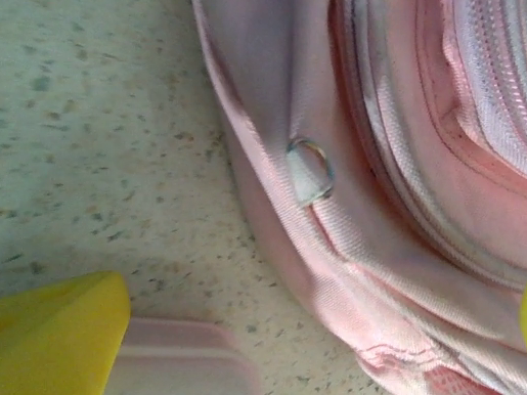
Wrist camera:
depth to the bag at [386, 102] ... 9.6 cm
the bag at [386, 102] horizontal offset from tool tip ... right 1.5 cm
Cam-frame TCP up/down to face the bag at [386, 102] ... up
